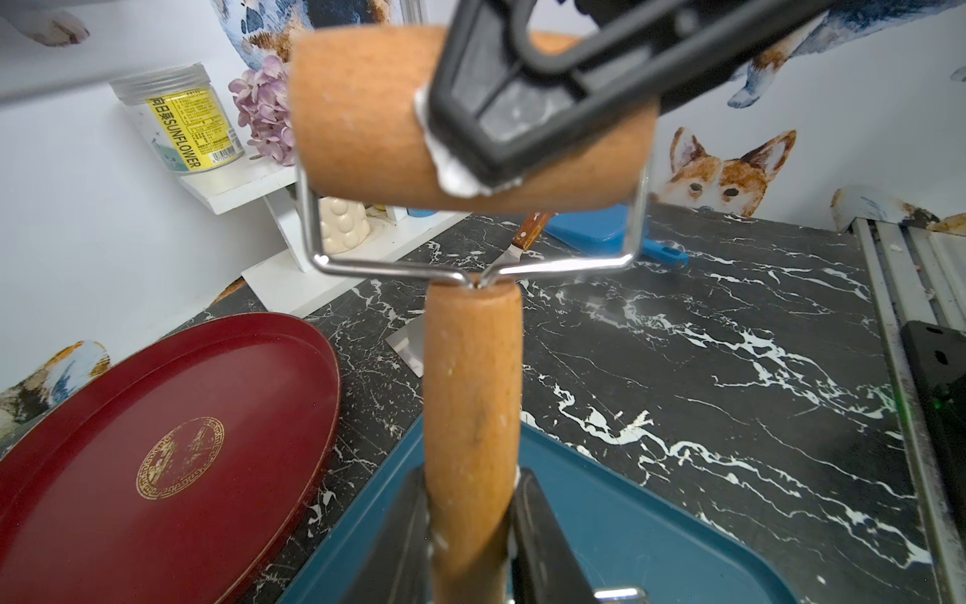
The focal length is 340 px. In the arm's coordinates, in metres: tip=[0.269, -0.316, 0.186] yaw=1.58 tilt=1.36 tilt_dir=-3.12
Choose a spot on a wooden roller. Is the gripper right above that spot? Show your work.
Wooden roller: at (472, 392)
Where the gripper would land: (473, 485)
Error right in the picture ≈ 0.004 m
Error up in the picture ≈ -0.001 m
Picture right, in the arm's axes = (cos(yaw), sin(yaw)) = (cos(1.58), sin(1.58)) = (-0.009, 1.000)
Picture up, in the arm's axes = (-sin(yaw), cos(yaw)) = (-1.000, -0.009)
Move = error right × picture right + error up × picture up = 0.004 × (-0.009, 1.000) + (-0.001) × (-1.000, -0.009) = (0.001, 0.004) m
New position = tip + move = (0.269, -0.316) + (0.001, 0.004) = (0.270, -0.312) m
Length of the move = √(0.001² + 0.004²) = 0.004 m
Lined up (within 0.02 m)? 0.004 < 0.02, so yes
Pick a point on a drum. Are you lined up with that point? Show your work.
Drum: at (367, 120)
Where the gripper would land: (473, 485)
Error right in the picture ≈ -0.010 m
Error up in the picture ≈ 0.020 m
Picture right, in the arm's axes = (cos(yaw), sin(yaw)) = (cos(1.58), sin(1.58)) = (-0.009, 1.000)
Picture up, in the arm's axes = (-sin(yaw), cos(yaw)) = (-1.000, -0.009)
Move = error right × picture right + error up × picture up = -0.010 × (-0.009, 1.000) + 0.020 × (-1.000, -0.009) = (-0.020, -0.010) m
New position = tip + move = (0.269, -0.316) + (-0.020, -0.010) = (0.249, -0.326) m
Length of the move = √((-0.020)² + (-0.010)²) = 0.022 m
Lined up (within 0.02 m)? 0.022 ≥ 0.02, so no
